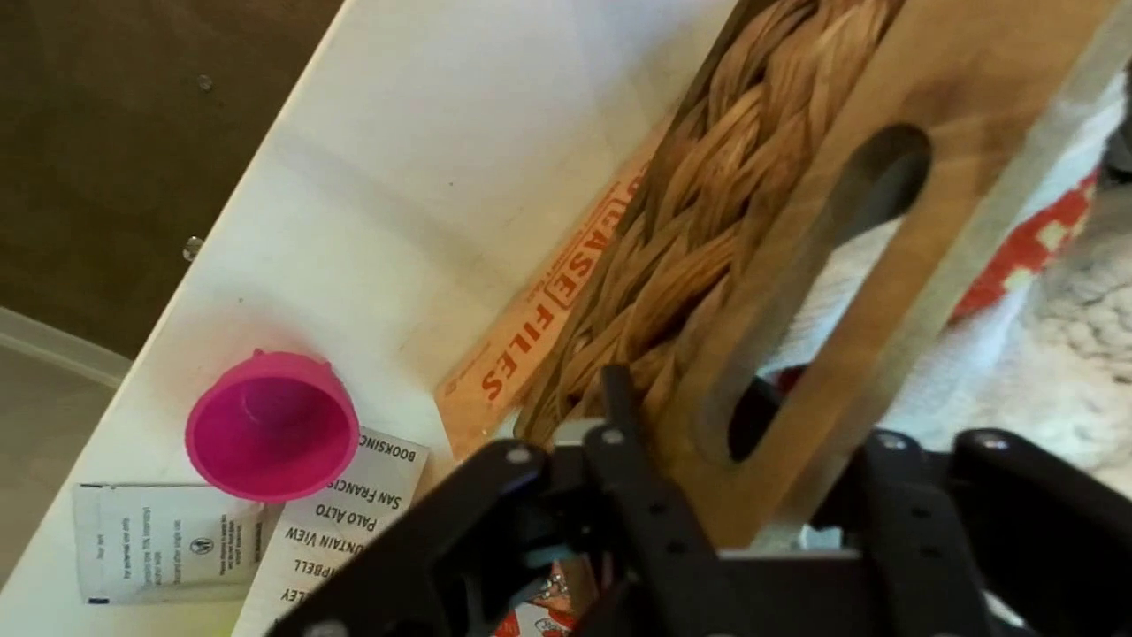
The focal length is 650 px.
The width of the pink cup is 6.2 cm.
Along the camera's viewing axis, the pink cup is 27.2 cm out.
